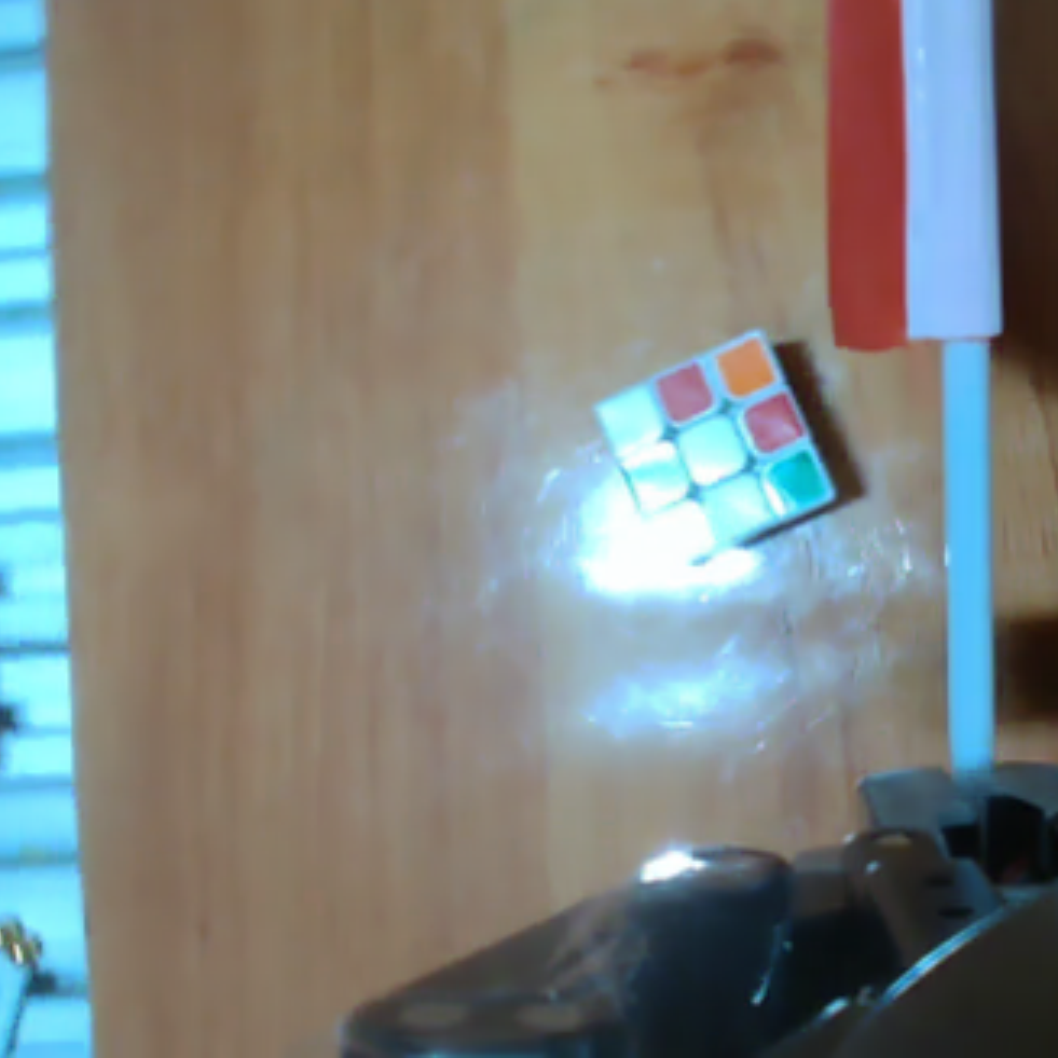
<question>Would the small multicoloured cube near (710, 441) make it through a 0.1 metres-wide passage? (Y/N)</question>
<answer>Y</answer>
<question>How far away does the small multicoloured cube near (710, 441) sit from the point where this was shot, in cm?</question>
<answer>Looks like 43 centimetres.</answer>
